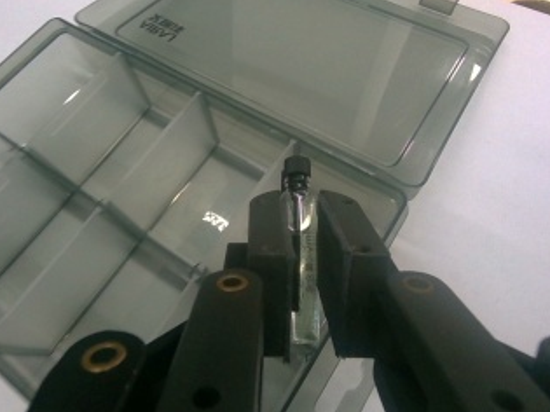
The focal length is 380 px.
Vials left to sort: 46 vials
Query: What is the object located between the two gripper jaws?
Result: A small clear vial with a black cap
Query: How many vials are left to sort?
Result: 46 vials
Query: is the open box at <53, 173> more distant from the lens than the point at <229, 365>
(Y/N)
Result: Y.
Query: Compute the depth of the point at <351, 383> in camera coordinates. Report lengths in mm. Digits only.
Result: 153
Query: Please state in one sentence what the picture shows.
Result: The picture shows a black gripper holding a small, black-capped clear vial in front of an open, compartmented plastic box.
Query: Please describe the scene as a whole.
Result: A black two-jawed gripper holds a small clear vial with a black cap. Behind it, a translucent grey plastic box with divided compartments lies open on a white surface.
Query: Which of the point at <18, 250> or the point at <177, 32> is the shorter distance from the camera?
Result: point at <18, 250>
